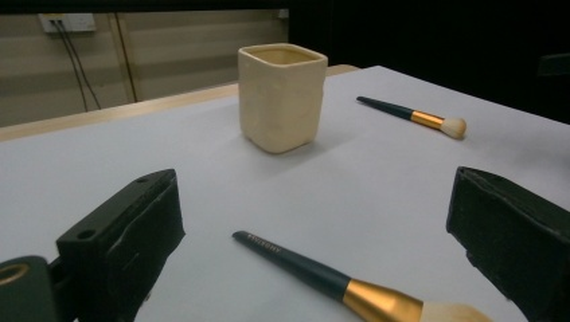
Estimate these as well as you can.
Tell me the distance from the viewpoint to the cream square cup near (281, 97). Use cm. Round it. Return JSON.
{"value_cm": 30}
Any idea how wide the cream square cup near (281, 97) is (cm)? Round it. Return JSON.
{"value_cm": 10}
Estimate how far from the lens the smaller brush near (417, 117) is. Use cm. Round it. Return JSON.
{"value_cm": 45}
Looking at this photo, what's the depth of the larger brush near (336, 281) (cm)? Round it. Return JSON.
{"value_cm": 20}
